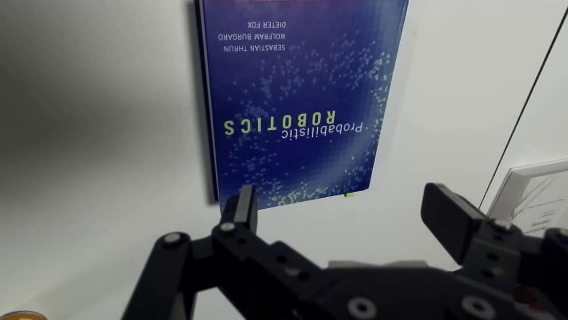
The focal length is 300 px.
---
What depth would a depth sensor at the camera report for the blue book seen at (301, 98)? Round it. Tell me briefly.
Roughly 32 centimetres.
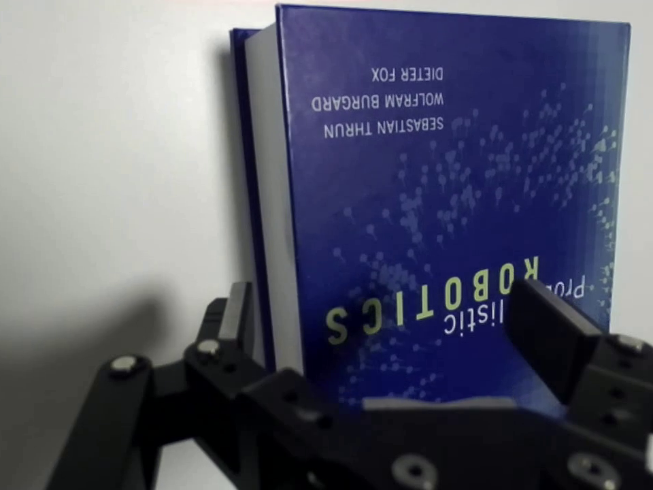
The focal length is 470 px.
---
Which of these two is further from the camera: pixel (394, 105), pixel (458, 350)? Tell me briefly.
The farther one is pixel (458, 350).
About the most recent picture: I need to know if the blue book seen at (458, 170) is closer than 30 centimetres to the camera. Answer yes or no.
yes
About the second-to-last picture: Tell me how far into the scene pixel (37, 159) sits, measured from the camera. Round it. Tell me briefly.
I'd say 30 centimetres.
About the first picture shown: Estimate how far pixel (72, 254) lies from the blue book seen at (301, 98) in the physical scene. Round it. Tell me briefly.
Straight line: 33 centimetres.
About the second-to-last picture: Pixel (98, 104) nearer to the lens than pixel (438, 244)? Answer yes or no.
yes
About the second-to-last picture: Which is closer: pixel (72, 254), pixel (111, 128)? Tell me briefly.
Pixel (111, 128) is closer to the camera.
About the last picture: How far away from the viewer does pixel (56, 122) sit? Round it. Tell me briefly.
Looks like 16 centimetres.
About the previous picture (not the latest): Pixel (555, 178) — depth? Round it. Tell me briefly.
The camera is 59 centimetres from pixel (555, 178).
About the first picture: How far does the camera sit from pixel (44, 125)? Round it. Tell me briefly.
Somewhere near 29 centimetres.
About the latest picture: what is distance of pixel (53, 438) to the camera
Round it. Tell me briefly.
It's 17 centimetres away.
